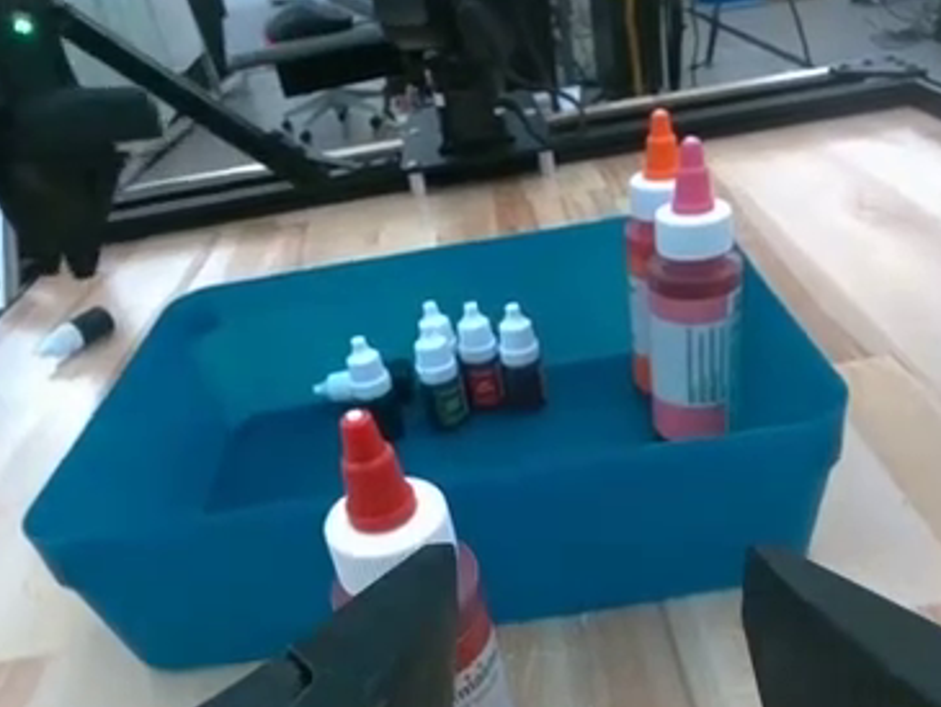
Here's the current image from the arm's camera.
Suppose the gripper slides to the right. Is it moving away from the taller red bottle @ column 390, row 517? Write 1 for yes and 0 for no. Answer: 1
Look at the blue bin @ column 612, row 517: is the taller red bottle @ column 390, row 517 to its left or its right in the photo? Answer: left
